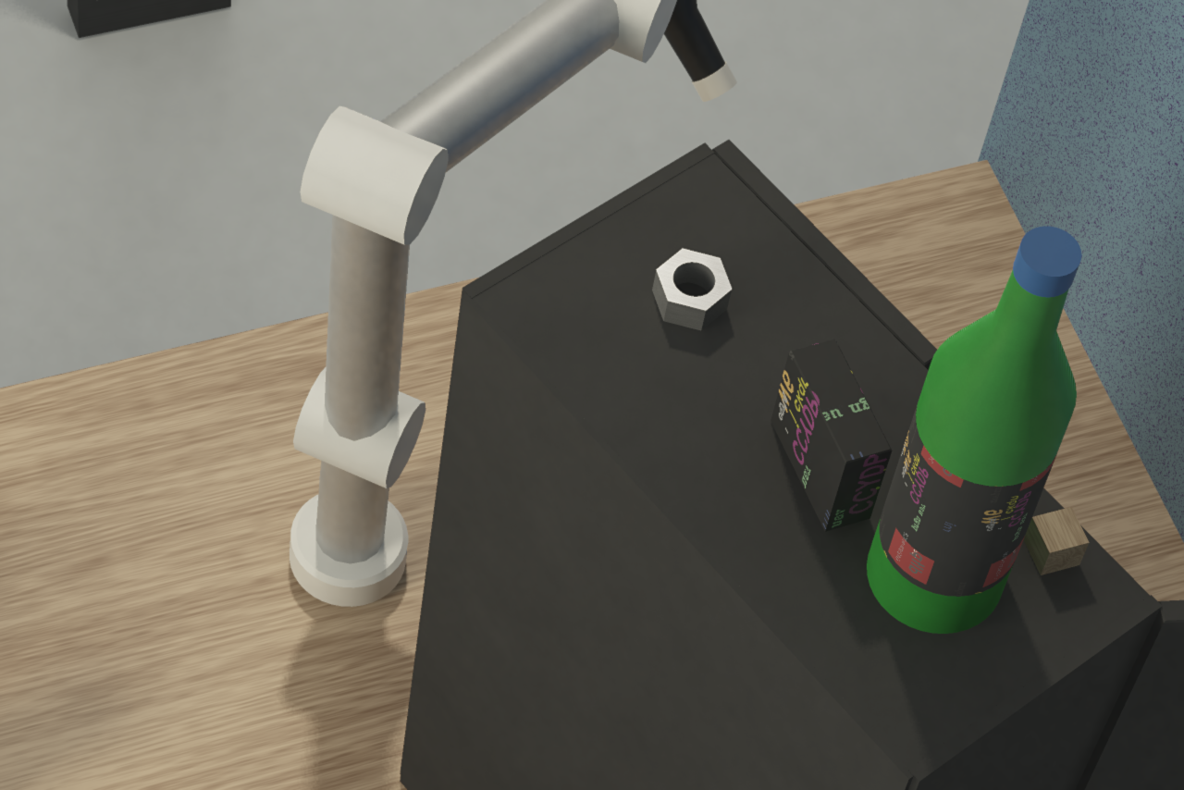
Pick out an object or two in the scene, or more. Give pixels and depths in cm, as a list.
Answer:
- cube (1055, 540): 193.9 cm
- bottle (980, 450): 177.8 cm

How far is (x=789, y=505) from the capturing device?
6.437ft

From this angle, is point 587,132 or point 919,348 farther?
point 587,132

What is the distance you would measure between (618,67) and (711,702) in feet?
6.578

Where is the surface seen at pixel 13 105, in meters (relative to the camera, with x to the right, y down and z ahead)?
(-0.626, -0.313, 3.835)

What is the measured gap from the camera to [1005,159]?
284.4cm

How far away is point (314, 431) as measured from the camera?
2432 mm

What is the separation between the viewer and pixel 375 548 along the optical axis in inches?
100.79

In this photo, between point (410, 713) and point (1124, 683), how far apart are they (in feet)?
1.937

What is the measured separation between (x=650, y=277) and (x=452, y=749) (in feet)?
1.592

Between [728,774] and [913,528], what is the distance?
26.1 centimetres

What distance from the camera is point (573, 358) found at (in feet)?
6.568

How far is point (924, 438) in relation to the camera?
1809mm

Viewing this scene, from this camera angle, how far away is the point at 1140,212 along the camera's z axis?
262.9cm

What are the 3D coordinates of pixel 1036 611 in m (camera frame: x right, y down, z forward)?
(0.243, 0.119, 1.940)

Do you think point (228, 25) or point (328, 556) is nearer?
point (328, 556)

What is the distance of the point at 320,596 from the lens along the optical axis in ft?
8.444

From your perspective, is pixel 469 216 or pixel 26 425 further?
pixel 469 216
